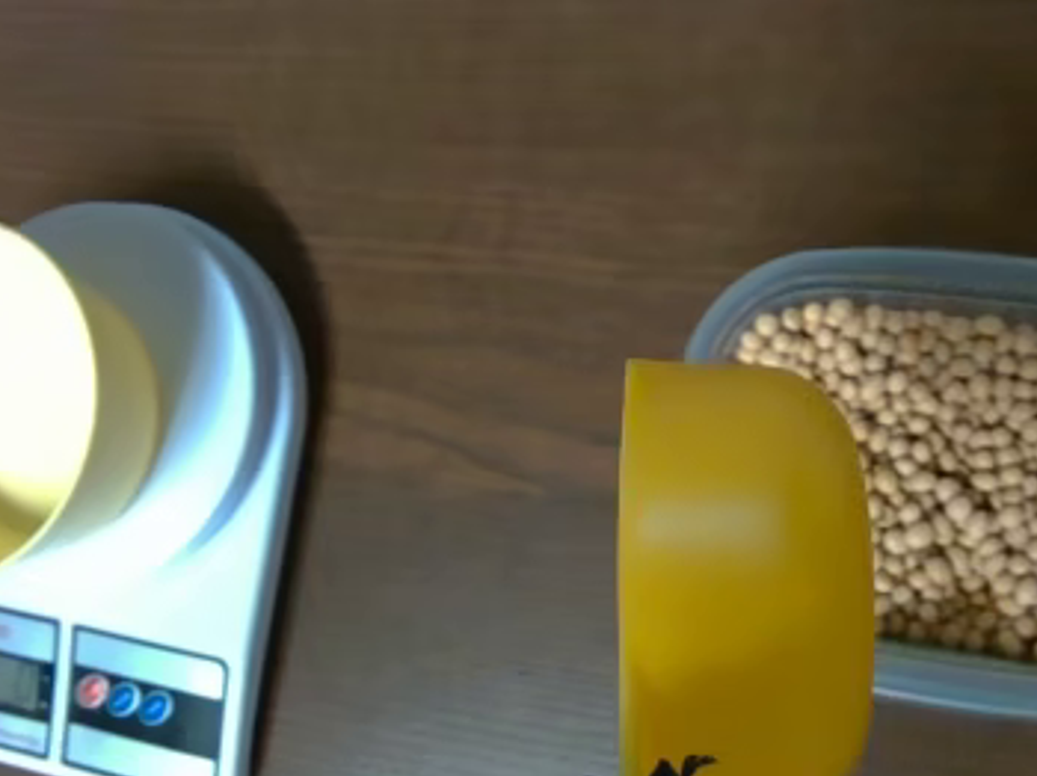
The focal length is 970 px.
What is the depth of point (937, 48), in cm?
33.1
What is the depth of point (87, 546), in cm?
34.6
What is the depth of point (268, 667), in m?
0.368
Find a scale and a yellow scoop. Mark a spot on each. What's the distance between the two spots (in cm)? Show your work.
Scale: pixel (84, 653), depth ≈ 36.1 cm
Yellow scoop: pixel (748, 617), depth ≈ 10.8 cm
Offset across the image ≈ 21.6 cm
Depth offset = 36.1 - 10.8 = 25.3 cm
Total distance = √(offset across the image² + depth offset²) = √(21.6² + 25.3²) = 33.3 cm
